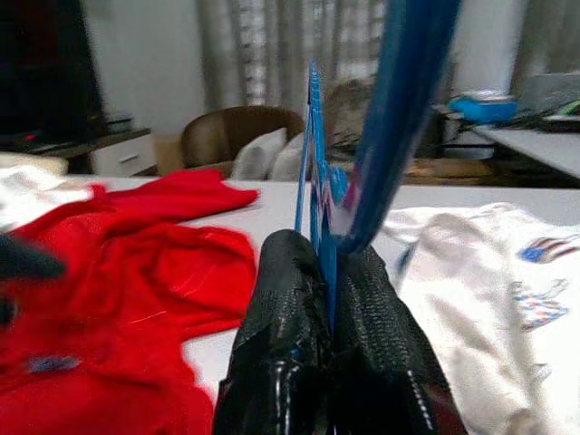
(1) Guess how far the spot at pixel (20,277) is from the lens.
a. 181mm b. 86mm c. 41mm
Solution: a. 181mm
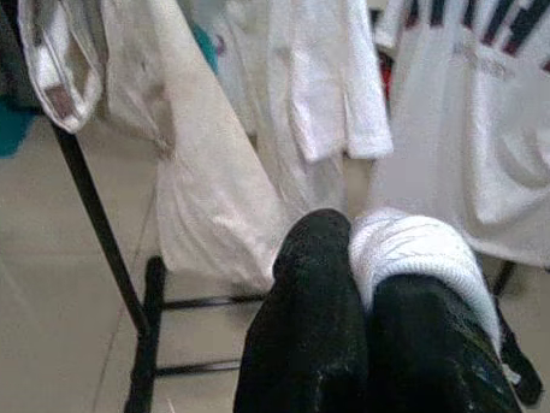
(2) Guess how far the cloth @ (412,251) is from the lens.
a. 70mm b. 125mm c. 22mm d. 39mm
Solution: a. 70mm
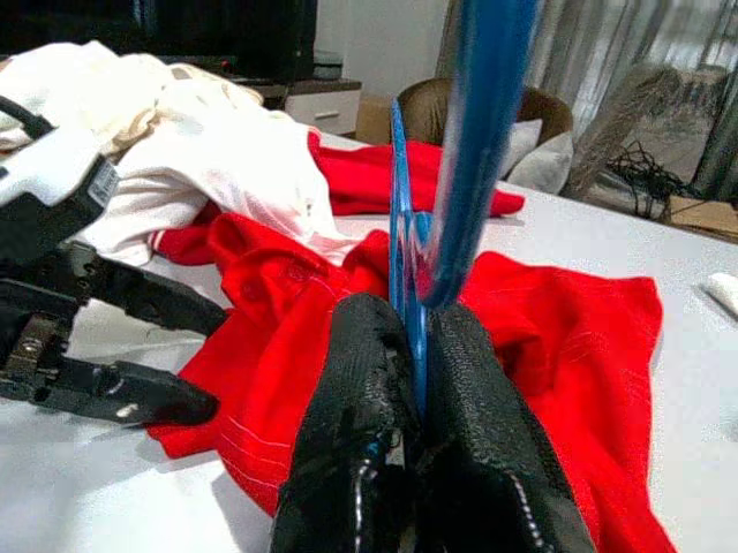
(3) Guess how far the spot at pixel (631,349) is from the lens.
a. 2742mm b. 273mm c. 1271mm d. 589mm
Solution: b. 273mm
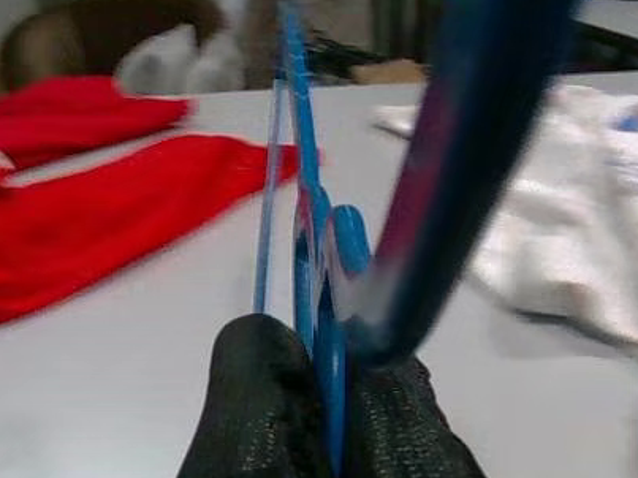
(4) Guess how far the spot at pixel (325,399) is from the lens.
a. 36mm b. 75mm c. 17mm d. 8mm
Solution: b. 75mm
